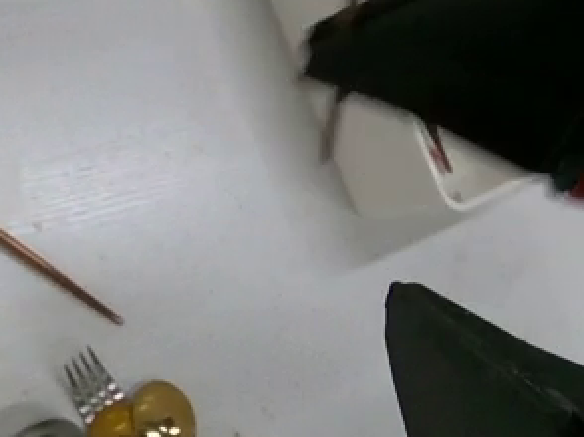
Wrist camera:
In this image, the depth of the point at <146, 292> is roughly 46 centimetres.
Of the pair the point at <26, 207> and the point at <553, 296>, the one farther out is the point at <553, 296>.
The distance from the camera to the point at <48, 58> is 46 centimetres.
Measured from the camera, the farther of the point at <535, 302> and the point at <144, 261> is the point at <535, 302>.
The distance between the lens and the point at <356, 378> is 52 centimetres.
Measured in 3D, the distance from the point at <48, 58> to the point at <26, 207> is 9 centimetres.
